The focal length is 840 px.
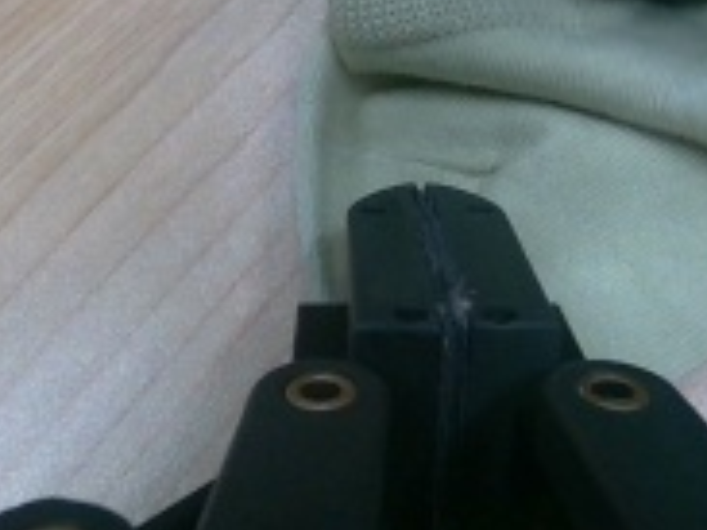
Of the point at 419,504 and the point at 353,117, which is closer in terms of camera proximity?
the point at 419,504

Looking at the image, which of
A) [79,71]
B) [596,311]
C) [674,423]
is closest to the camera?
[674,423]

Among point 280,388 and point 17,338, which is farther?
point 17,338

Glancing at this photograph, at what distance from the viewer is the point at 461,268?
8.3cm

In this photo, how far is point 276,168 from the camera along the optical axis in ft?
0.397

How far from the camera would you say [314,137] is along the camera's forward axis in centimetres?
10.3

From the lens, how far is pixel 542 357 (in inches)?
2.97

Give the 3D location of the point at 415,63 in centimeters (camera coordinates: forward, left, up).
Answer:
(9.8, -0.7, 2.4)

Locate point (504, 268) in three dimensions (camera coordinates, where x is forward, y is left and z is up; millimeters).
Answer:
(82, -15, 0)

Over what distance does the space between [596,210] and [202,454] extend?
0.057m

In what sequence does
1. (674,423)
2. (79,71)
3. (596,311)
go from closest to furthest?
1. (674,423)
2. (596,311)
3. (79,71)

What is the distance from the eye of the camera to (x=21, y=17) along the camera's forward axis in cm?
13.2

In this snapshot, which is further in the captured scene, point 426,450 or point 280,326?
point 280,326

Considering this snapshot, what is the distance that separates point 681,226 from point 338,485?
5.7 cm

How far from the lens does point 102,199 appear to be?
0.120 meters

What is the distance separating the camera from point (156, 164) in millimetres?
122

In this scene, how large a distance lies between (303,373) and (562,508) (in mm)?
24

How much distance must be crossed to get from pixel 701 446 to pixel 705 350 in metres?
0.034

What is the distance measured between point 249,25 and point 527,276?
0.230 ft

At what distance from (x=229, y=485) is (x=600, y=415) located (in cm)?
3.0

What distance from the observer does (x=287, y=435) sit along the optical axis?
0.066 meters

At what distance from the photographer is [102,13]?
0.431 feet

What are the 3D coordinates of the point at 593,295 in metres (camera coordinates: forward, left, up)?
(0.096, -0.027, -0.003)
